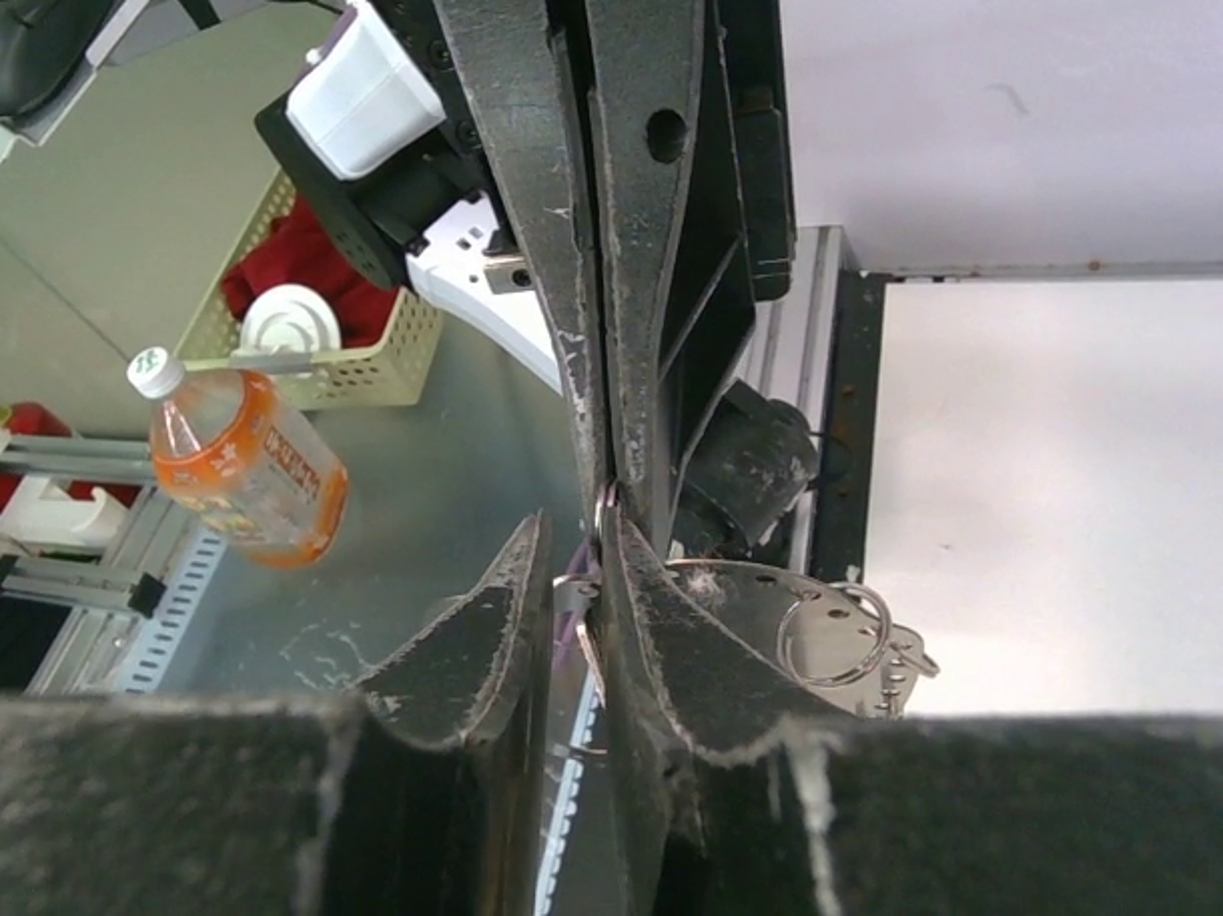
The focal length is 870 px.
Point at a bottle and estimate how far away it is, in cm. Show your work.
Position in the image: (243, 460)
Edge pixels: (138, 357), (328, 547)
Size in pixels = sqrt((328 - 138)^2 + (547 - 357)^2) = 269 px
Actual size: about 19.5 cm
Distance from the camera = focal length * actual size / size in pixels = 870 * 19.5 / 269 = 63.1 cm
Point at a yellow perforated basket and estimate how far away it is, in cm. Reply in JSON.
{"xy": [355, 375], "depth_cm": 71.7}
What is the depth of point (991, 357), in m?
0.621
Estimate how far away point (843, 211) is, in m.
0.716
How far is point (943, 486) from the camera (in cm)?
57.4
